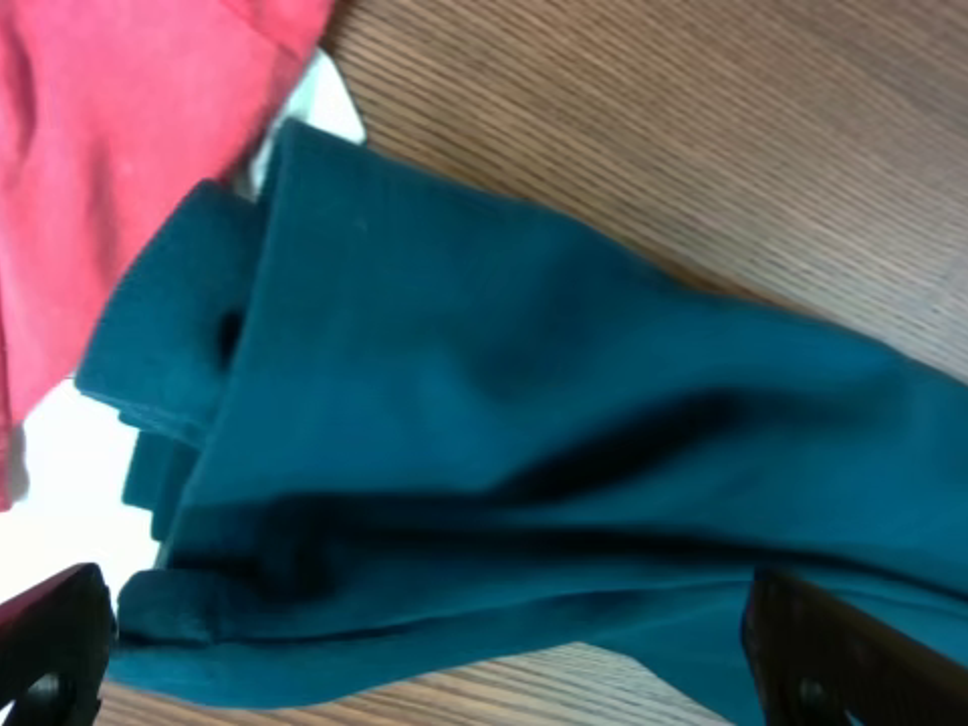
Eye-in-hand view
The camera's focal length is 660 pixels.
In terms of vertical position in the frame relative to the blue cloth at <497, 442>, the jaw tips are further down.
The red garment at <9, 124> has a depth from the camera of 0.141 m.
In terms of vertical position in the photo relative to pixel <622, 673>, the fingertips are further up.
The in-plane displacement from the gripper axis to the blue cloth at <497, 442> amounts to 0.018 m right and 0.024 m down.
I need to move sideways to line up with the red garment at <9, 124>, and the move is 0.092 m left.
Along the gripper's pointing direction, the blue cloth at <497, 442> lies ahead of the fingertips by 0.078 m.
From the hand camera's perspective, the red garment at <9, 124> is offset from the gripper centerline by 0.057 m up.
